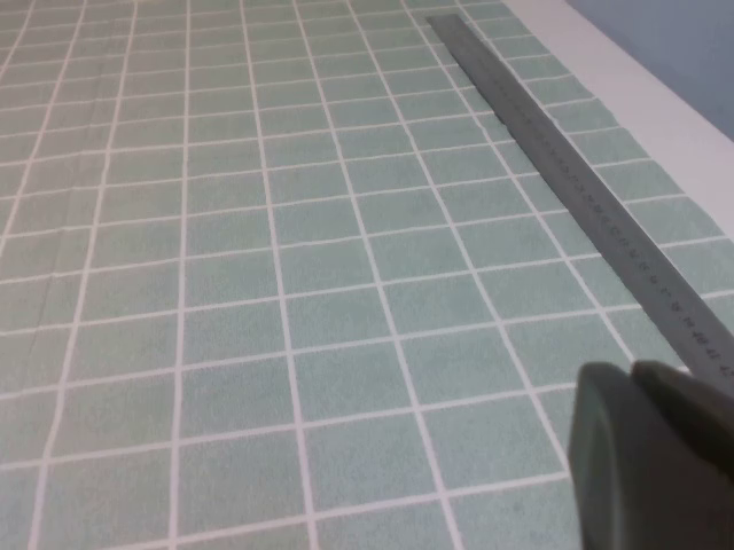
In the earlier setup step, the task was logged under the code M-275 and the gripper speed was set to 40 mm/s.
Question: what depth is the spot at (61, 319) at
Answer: 33.0 cm

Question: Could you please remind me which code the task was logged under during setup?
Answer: M-275

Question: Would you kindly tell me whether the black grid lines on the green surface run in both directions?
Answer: The grid lines do run in both directions, but they are whitish rather than black.

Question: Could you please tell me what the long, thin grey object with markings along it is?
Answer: A metal ruler

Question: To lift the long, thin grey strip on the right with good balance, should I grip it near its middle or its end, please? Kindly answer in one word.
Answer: Middle

